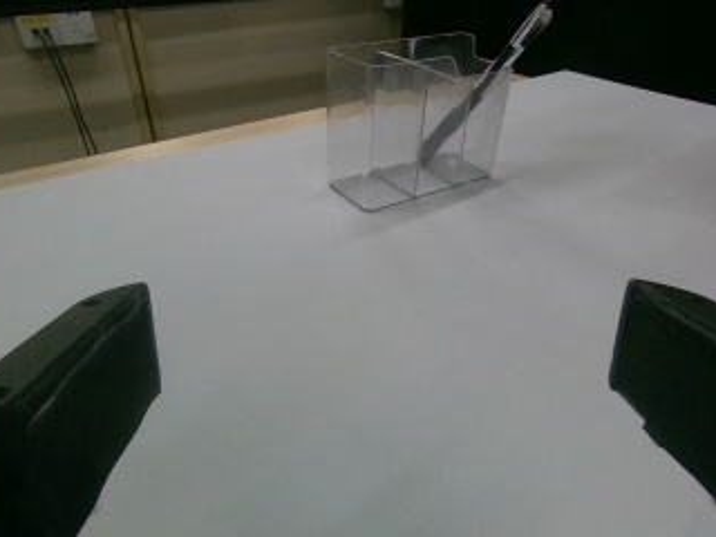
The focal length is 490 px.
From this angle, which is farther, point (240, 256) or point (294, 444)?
point (240, 256)

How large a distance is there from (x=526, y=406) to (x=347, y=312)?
98mm

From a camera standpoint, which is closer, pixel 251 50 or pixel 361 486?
pixel 361 486

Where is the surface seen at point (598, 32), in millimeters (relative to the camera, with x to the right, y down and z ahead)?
(485, -477, 997)

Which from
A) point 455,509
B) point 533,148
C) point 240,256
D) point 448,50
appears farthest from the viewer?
point 533,148

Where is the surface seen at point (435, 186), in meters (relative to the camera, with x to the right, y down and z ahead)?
(0.057, -0.061, 0.364)

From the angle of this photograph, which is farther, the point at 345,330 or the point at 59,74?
the point at 59,74

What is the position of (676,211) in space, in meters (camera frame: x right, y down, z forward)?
(0.232, -0.042, 0.362)

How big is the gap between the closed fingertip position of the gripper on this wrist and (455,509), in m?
0.10

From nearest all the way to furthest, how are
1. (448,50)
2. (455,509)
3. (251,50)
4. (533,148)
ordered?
1. (455,509)
2. (448,50)
3. (533,148)
4. (251,50)

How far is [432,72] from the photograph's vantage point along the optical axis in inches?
12.13

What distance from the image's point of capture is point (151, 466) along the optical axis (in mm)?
181

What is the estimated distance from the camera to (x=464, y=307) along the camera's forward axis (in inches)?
10.41

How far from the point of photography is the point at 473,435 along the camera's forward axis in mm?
199

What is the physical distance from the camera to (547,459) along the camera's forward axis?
19.1 cm

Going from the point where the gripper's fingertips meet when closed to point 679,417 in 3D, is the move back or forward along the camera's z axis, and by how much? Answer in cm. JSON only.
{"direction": "back", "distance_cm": 3.1}

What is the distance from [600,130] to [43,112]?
4.319 feet

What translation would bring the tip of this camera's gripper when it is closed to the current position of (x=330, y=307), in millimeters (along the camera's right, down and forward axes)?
(-20, 13, 147)

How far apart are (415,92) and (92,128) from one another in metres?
1.30

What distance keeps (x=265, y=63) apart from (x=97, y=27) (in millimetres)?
487

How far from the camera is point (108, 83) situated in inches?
50.90

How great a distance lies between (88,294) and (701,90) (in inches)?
40.20

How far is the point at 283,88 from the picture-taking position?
1.60 metres

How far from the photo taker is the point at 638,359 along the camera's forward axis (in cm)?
9.1

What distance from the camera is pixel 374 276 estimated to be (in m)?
0.28

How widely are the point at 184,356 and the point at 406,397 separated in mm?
106

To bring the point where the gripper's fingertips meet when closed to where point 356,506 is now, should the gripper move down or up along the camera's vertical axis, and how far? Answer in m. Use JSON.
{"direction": "down", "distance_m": 0.077}
